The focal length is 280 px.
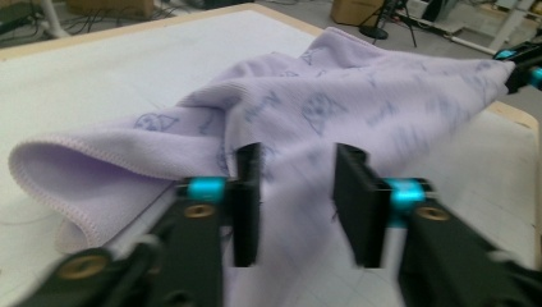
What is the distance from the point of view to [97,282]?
0.167 ft

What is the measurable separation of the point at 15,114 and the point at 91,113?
5.8 centimetres

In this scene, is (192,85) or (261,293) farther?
(192,85)

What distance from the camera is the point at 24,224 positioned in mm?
172

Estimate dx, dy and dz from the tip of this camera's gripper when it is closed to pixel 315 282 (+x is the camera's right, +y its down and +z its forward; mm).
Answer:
(18, 73, 60)

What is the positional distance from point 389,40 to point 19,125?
2.754 m

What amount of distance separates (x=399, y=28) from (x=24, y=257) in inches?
129.48

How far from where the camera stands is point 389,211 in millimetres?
73

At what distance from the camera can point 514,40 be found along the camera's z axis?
112.30 inches

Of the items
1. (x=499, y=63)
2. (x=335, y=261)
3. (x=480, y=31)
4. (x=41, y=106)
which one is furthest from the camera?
(x=480, y=31)

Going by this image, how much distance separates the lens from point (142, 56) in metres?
0.347

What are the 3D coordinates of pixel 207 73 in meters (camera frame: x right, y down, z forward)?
(-0.078, -0.098, 0.342)

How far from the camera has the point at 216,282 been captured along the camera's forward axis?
0.049 metres

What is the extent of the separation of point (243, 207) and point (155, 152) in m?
0.100

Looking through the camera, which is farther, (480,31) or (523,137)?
(480,31)

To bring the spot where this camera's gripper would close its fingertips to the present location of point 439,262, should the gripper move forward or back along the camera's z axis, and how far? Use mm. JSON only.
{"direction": "back", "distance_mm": 60}

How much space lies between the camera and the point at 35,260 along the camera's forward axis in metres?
0.158

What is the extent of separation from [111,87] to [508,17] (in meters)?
3.810

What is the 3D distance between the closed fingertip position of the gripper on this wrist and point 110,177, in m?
0.116

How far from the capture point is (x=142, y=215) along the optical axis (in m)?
0.188

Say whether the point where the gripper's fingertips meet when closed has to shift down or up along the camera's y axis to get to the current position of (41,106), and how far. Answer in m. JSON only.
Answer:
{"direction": "up", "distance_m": 0.050}

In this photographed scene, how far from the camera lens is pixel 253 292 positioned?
0.158 metres

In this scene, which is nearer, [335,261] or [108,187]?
[108,187]

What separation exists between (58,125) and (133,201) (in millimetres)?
128

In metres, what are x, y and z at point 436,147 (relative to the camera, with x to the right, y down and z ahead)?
(0.179, -0.006, 0.299)

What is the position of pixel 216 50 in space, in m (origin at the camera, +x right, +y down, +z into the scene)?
(-0.077, -0.146, 0.393)

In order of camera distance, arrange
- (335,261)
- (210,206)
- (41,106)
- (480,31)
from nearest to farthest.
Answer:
(210,206) < (335,261) < (41,106) < (480,31)
